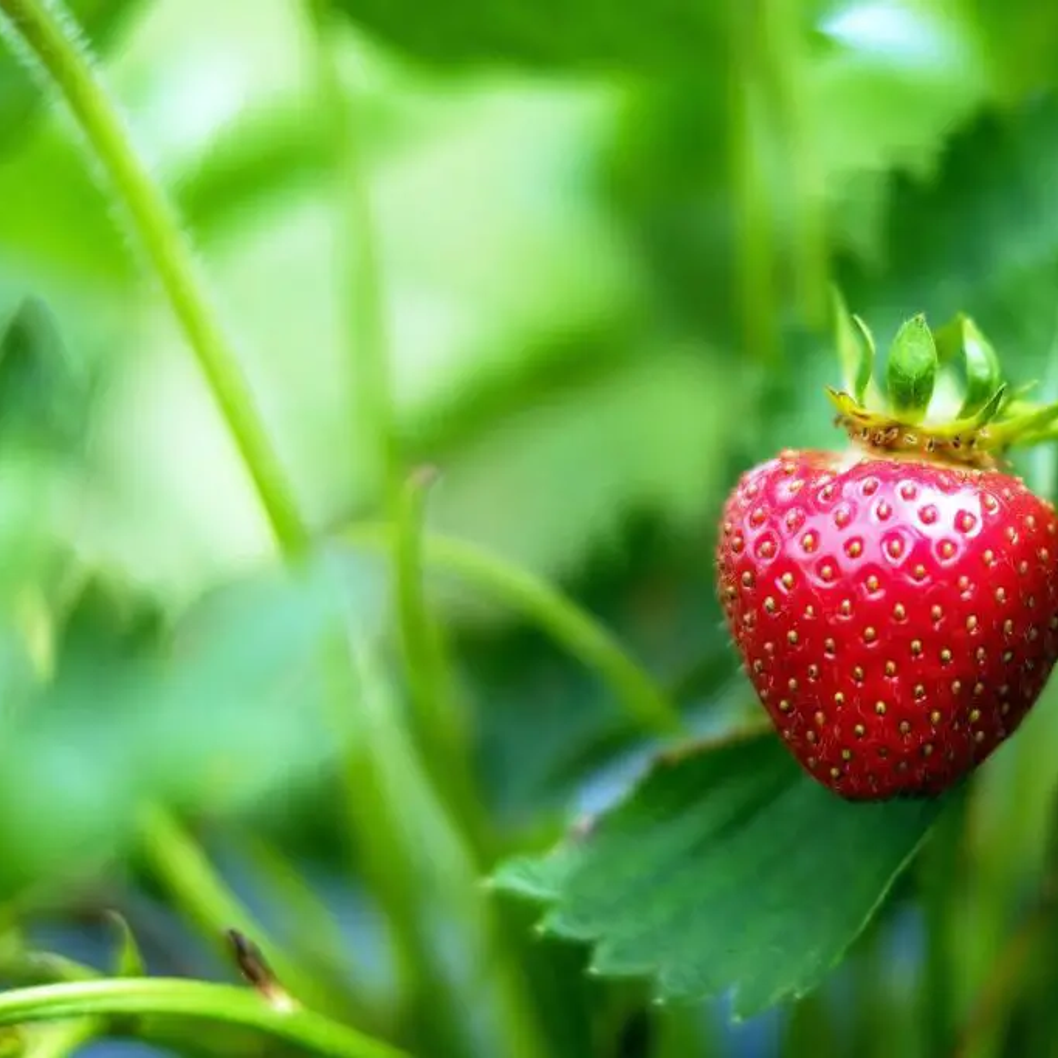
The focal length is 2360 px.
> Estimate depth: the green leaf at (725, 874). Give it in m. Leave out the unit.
0.218
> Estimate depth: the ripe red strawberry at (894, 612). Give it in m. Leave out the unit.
0.198
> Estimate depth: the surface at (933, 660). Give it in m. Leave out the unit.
0.197
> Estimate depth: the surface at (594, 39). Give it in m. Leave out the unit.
0.304
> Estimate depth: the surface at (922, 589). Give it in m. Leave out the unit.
0.197
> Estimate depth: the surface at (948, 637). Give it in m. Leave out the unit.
0.197
